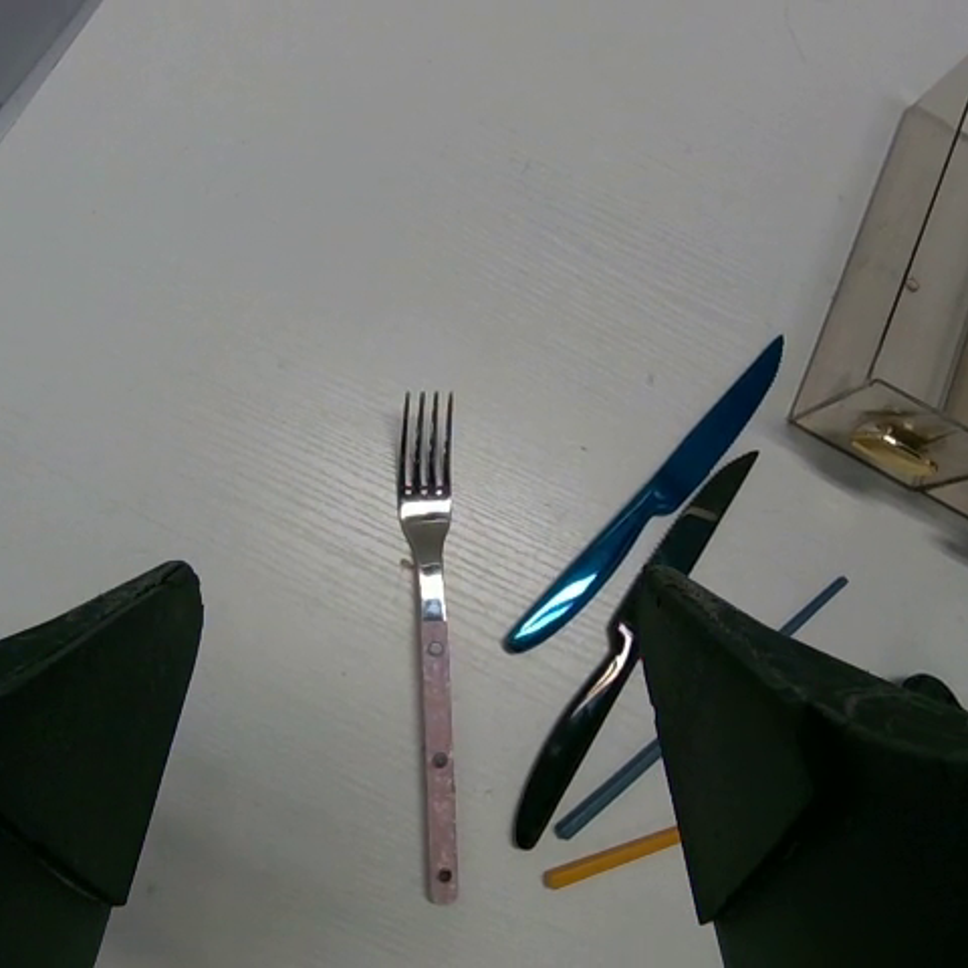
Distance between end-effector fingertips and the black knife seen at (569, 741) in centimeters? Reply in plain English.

The Euclidean distance from the gripper fingertips to the black knife seen at (569, 741) is 22.8 cm.

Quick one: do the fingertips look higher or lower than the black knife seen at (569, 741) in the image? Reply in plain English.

The fingertips are higher in the image.

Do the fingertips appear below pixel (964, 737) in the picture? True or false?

False.

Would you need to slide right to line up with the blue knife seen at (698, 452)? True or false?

True.

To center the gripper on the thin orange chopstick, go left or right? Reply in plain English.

With the gripper as reference, the thin orange chopstick sits to the right.

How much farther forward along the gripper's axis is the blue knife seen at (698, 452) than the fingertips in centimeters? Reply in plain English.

The approach depth from the fingertips to the blue knife seen at (698, 452) is about 17.9 cm.

